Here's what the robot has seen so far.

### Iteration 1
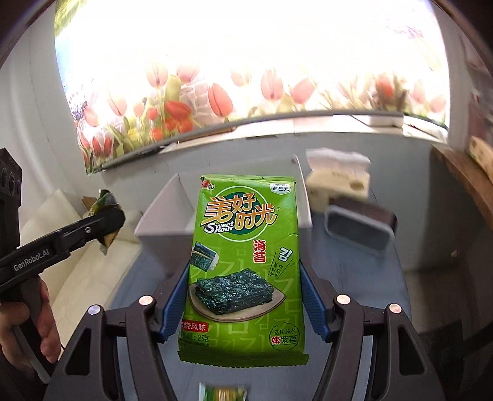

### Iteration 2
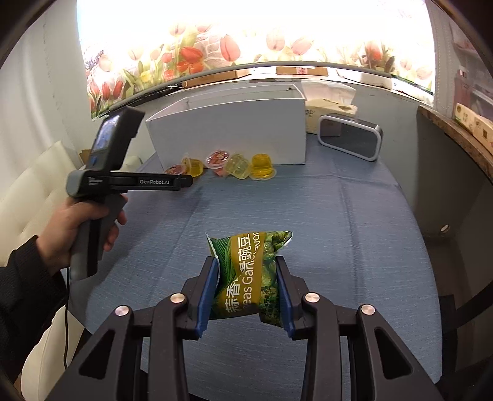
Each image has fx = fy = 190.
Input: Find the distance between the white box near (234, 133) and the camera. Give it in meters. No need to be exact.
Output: 0.30
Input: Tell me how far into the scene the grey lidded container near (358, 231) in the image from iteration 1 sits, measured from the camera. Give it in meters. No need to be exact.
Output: 0.29
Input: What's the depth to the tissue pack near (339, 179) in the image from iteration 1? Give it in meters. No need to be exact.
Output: 0.34
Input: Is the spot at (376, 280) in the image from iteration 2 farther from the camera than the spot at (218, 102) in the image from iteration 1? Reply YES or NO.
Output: NO
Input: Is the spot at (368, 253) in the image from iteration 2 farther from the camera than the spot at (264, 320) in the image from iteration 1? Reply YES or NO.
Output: YES
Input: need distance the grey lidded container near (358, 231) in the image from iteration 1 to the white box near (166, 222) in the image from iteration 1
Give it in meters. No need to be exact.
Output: 0.38
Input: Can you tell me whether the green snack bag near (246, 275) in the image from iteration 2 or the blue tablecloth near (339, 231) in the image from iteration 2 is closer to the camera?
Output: green snack bag
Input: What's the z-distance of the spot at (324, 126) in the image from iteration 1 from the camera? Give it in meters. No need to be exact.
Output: 0.48
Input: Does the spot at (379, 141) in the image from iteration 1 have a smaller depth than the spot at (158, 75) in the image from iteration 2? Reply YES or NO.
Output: YES
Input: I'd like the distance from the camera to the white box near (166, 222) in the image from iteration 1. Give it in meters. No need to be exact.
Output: 0.39
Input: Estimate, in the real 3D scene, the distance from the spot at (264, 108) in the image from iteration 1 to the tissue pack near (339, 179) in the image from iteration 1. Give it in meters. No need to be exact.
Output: 0.27
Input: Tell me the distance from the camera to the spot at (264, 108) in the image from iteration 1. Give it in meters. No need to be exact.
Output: 0.45
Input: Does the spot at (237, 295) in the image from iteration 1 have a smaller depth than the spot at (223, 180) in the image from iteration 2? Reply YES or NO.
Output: YES
